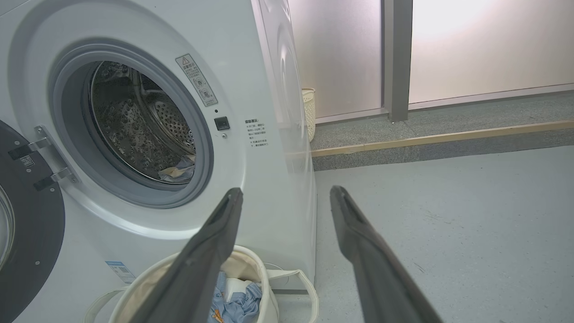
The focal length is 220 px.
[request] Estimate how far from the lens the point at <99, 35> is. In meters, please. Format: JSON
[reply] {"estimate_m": 0.337}
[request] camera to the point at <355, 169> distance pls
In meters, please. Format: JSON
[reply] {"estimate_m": 1.099}
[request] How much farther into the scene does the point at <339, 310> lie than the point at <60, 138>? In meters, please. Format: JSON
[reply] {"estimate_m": 0.097}
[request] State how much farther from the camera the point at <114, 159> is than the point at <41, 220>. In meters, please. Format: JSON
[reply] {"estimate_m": 0.102}
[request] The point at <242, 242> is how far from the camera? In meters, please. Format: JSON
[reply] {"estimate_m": 0.499}
